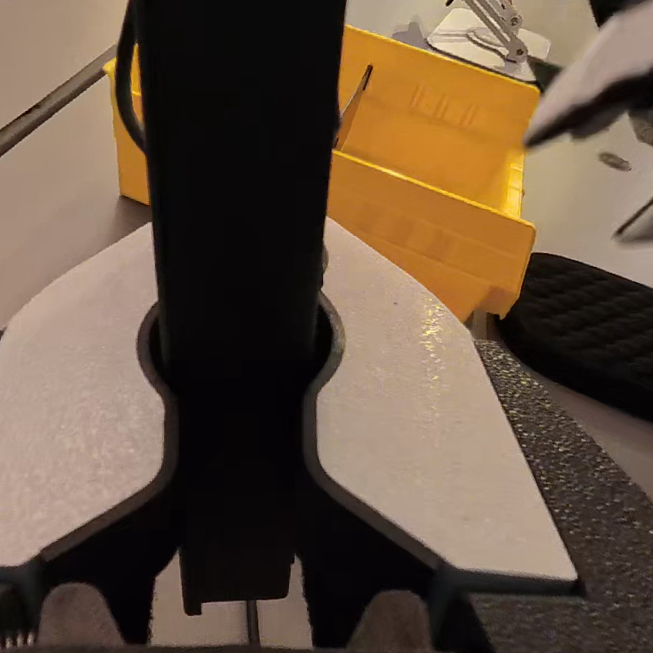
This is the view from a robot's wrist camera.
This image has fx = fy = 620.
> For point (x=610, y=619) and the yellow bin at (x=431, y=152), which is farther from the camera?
the yellow bin at (x=431, y=152)
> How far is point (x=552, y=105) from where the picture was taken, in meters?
0.223 m
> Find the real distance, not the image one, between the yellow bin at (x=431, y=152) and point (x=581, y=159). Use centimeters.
21.7 cm
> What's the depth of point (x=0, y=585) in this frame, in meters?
0.060 m
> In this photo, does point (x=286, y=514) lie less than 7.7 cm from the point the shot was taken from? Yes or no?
no
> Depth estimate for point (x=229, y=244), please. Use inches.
2.9 in
